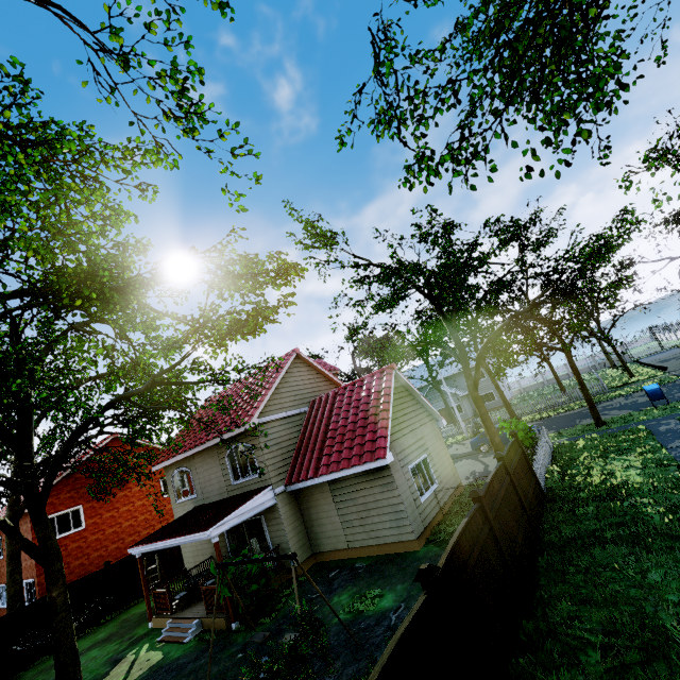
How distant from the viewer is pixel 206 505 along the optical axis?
1636cm

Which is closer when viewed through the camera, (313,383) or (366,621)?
(366,621)

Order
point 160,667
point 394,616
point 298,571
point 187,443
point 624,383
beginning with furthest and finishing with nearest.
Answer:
point 624,383, point 187,443, point 298,571, point 160,667, point 394,616

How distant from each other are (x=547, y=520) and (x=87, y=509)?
1022 inches

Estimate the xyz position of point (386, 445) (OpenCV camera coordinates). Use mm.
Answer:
(1675, 3831, 12320)

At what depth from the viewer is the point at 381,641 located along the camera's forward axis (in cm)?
773

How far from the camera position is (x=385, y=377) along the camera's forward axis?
49.7ft

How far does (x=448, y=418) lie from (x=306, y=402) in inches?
1219

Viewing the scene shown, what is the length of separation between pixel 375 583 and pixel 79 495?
21.3 meters

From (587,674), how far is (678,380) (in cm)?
2725

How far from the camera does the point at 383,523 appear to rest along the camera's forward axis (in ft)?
41.2

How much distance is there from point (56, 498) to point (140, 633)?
12248mm

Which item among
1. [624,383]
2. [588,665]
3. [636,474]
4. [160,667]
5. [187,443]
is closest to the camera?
[588,665]

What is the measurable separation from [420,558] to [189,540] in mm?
8074

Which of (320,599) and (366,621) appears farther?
(320,599)

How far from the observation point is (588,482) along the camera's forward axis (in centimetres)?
1205

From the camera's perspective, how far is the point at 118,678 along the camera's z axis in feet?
34.9

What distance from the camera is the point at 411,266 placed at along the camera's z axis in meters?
13.6

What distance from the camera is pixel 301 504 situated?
14.8 m

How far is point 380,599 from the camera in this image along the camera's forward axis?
31.3 ft

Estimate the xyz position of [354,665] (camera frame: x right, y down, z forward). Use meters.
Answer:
(0.31, 6.99, 7.29)

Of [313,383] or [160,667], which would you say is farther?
[313,383]

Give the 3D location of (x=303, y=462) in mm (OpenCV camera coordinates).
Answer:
(-1607, 5380, 14906)
